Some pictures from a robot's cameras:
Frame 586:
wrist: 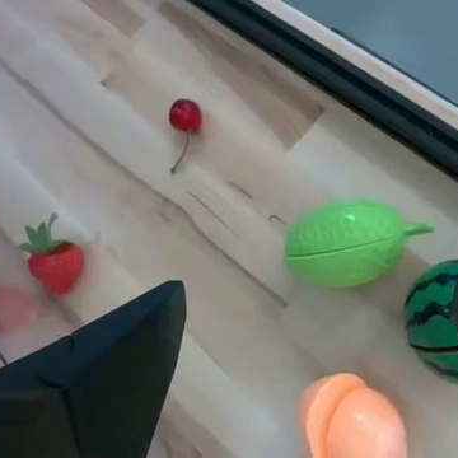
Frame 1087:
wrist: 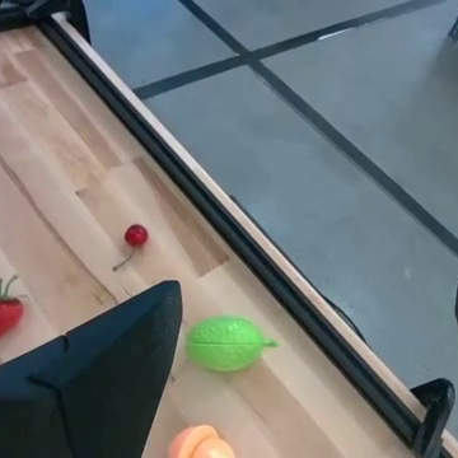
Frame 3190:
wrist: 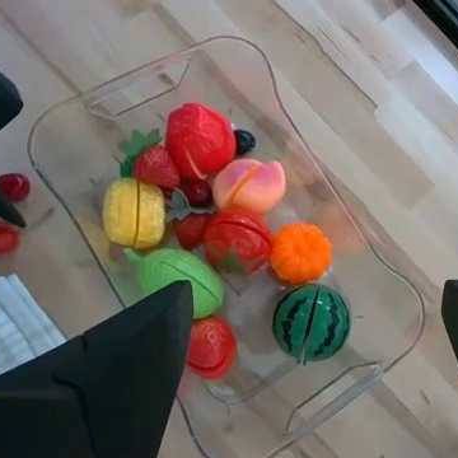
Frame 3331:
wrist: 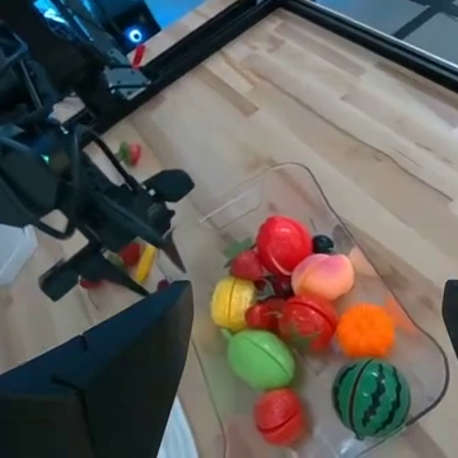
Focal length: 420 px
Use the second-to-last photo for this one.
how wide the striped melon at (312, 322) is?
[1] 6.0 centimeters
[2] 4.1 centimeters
1

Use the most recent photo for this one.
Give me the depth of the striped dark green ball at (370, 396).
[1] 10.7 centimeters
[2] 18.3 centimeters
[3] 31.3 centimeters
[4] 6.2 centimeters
3

